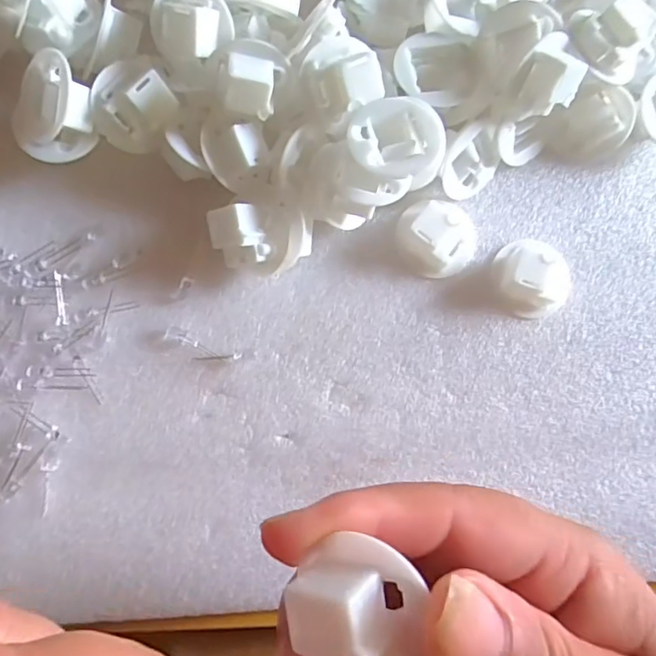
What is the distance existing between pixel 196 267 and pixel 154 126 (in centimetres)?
5.5

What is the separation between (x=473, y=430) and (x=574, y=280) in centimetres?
7.7

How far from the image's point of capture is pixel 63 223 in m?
0.22

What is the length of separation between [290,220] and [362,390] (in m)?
0.07

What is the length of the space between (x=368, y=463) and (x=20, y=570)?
13.4 cm

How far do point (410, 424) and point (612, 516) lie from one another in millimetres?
88

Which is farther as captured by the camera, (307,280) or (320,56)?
(307,280)

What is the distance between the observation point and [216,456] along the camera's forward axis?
0.22 meters

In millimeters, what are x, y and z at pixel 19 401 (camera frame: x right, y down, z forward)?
(-117, 28, 211)

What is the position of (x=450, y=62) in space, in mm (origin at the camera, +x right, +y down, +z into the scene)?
(47, -103, 217)

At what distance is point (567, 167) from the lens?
0.25 m

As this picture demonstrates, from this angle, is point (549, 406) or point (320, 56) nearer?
point (320, 56)

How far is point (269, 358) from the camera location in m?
0.22

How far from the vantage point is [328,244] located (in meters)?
0.23

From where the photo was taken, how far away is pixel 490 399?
8.94 inches

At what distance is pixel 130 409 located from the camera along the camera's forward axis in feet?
0.71

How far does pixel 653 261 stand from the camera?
24.2 centimetres

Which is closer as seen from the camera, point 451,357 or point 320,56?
point 320,56

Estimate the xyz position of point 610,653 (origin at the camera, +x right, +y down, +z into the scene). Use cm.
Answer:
(6.2, 7.1, 12.3)

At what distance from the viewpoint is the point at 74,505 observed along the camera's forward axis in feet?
0.69

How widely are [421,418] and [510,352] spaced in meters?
0.05
